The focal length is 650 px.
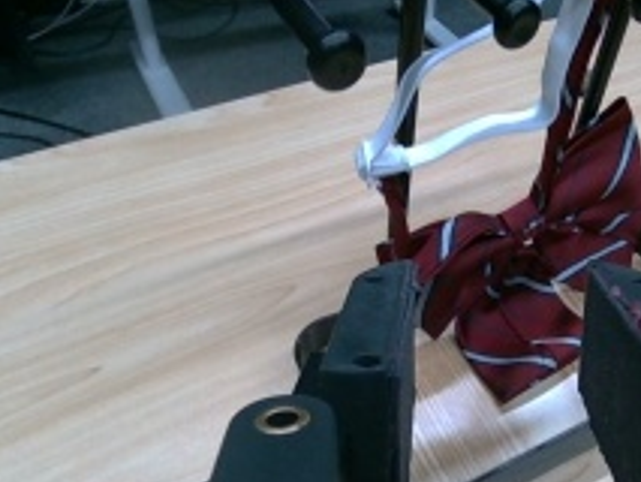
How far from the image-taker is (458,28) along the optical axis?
6.075 feet

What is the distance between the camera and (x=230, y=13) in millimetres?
1889

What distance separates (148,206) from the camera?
0.392 metres

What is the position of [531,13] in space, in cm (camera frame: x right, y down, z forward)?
(5.0, -5.4, 15.2)

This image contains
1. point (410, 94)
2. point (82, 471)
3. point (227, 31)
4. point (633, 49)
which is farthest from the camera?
point (227, 31)

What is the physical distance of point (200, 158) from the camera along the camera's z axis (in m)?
0.422

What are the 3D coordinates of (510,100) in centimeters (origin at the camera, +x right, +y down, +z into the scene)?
(13.7, -10.2, 46.1)

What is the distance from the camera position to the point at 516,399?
0.276 metres

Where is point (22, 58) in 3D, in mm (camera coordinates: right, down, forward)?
(-594, -368, 1469)

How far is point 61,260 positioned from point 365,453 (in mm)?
321

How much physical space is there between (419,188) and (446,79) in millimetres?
126

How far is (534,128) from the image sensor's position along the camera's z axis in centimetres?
21.8

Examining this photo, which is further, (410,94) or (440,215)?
(440,215)

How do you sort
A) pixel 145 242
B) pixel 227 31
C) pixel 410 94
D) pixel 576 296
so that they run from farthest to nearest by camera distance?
pixel 227 31, pixel 145 242, pixel 576 296, pixel 410 94

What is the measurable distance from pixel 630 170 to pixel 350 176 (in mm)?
176

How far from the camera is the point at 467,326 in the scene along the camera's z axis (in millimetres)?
298

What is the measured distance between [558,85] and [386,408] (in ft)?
0.556

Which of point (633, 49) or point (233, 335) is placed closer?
point (233, 335)

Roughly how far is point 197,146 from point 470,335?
8.76 inches

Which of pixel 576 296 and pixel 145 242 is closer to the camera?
pixel 576 296

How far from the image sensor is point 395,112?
0.700 feet

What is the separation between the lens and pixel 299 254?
36.0cm

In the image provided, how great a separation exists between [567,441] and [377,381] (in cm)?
20.5
